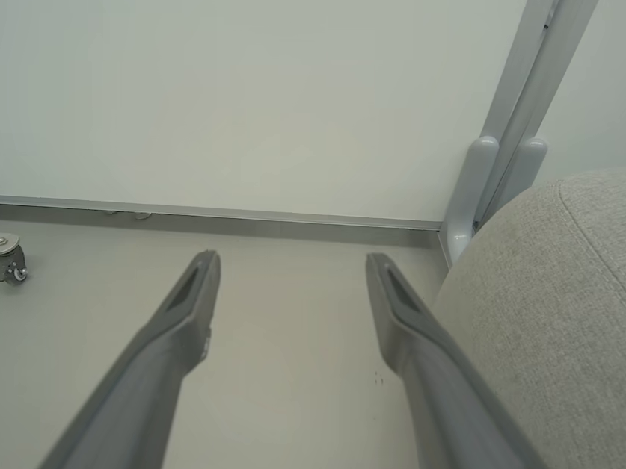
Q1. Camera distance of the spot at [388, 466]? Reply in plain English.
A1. Approximately 42.4 centimeters.

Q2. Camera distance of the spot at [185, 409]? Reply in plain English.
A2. Approximately 45.3 centimeters.

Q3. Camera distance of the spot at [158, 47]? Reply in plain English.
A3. Approximately 46.1 centimeters.

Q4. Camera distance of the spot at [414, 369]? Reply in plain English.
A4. Approximately 7.7 centimeters.

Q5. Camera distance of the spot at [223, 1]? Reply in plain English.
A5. Approximately 42.7 centimeters.

